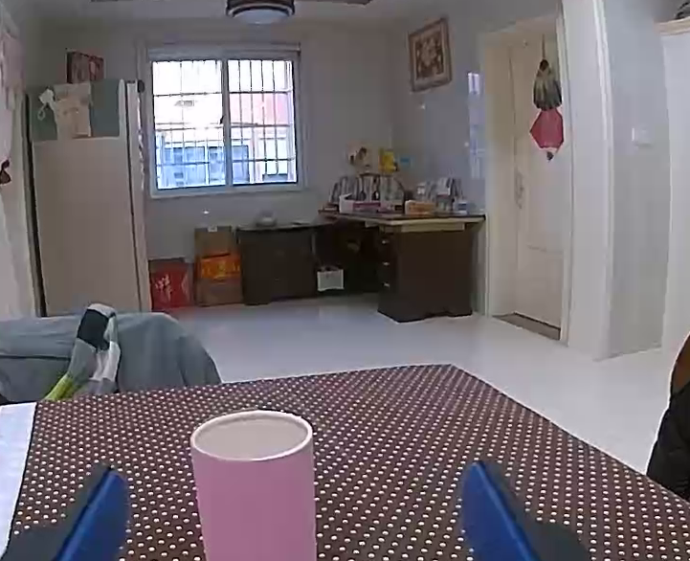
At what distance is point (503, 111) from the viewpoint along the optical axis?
12.476 ft

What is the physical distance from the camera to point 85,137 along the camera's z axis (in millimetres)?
3394

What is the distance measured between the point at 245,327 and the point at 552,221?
7.039 ft

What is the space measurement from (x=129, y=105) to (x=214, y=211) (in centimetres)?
152.5

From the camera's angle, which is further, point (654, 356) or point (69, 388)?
point (654, 356)

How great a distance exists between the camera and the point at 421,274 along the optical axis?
3.976m

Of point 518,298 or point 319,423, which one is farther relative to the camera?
point 518,298

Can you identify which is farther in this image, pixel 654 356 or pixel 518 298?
pixel 518 298

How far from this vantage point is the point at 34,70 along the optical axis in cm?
359.2

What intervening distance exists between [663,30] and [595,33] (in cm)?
58.4

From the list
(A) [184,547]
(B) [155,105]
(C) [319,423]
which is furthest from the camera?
(B) [155,105]

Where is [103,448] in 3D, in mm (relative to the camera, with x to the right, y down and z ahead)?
(-247, 172, 552)

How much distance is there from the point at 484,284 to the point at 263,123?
233.2 cm

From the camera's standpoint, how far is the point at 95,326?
2.648 ft

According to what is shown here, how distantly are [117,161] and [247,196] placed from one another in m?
1.586

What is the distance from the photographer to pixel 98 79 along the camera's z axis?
3.604 m

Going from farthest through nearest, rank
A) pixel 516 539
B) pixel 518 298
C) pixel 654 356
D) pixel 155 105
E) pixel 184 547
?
pixel 155 105 → pixel 518 298 → pixel 654 356 → pixel 184 547 → pixel 516 539

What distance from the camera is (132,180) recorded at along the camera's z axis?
11.597 feet

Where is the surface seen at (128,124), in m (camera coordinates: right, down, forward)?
(-1.355, -1.009, 3.480)

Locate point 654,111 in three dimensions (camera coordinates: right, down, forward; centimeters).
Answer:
(182.6, -100.6, 302.3)

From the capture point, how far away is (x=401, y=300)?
3.968 metres

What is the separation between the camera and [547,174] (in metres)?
3.539

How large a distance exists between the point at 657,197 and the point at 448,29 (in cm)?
204.7
